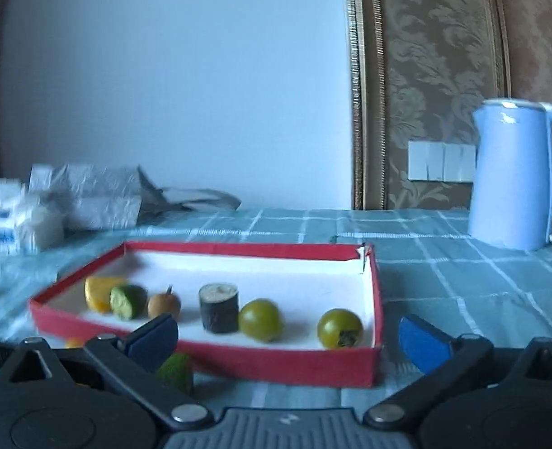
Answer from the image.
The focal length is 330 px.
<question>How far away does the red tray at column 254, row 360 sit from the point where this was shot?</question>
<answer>0.208 meters</answer>
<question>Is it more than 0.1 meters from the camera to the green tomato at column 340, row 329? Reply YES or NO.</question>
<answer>YES</answer>
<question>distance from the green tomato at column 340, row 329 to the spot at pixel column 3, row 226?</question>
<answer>0.603 meters</answer>
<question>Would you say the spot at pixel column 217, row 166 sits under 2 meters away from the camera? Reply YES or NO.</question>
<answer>YES</answer>
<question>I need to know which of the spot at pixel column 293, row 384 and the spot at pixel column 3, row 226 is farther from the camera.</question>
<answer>The spot at pixel column 3, row 226</answer>
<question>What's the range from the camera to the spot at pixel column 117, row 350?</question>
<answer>0.083 meters</answer>
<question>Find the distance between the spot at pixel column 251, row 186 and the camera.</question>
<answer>0.836 meters</answer>
